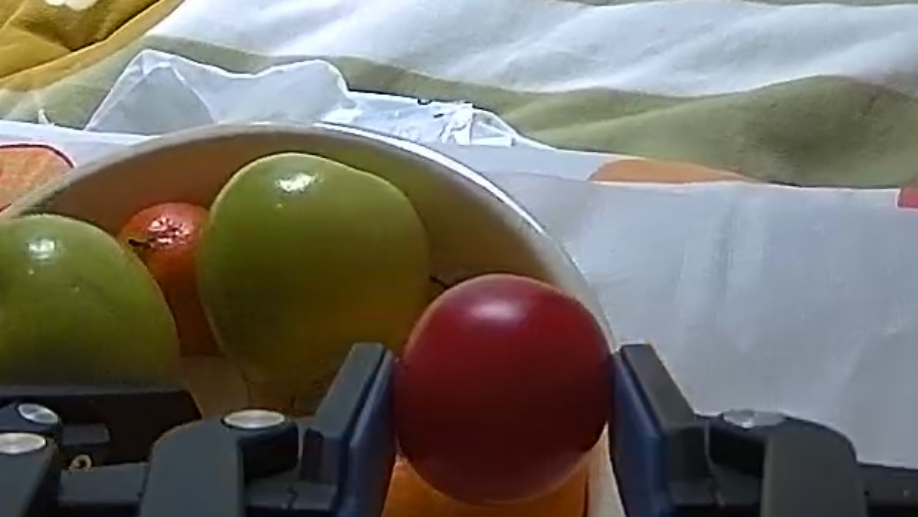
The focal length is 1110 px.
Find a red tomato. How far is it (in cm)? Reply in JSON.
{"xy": [508, 365], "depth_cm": 13.1}
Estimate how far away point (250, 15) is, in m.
0.649
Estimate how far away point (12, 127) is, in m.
0.389
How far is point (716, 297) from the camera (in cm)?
26.8
